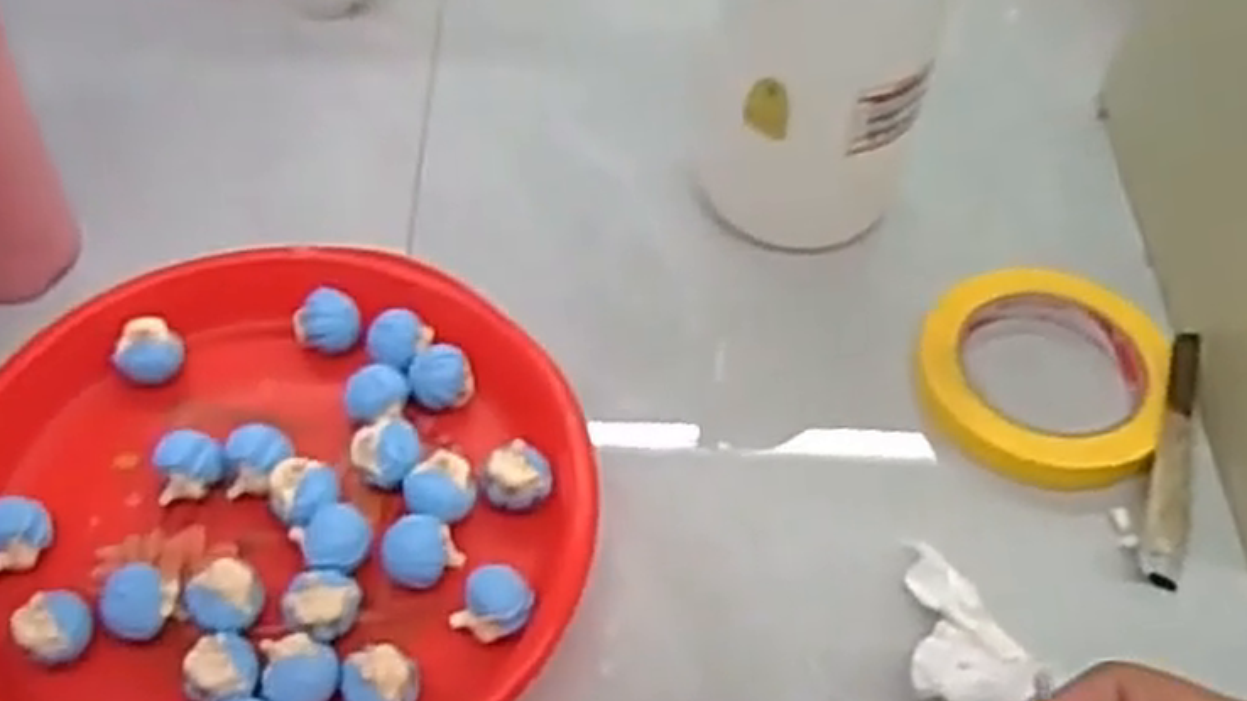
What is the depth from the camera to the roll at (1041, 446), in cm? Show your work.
Edges: (914, 378), (1169, 378)
Actual size parallel to the image plane: about 11.1 cm
Apparent size = 1169 - 914 = 255 px
Focal length: about 1300 px
Distance = focal length * actual size / apparent size = 1300 * 11.1 / 255 = 56.6 cm
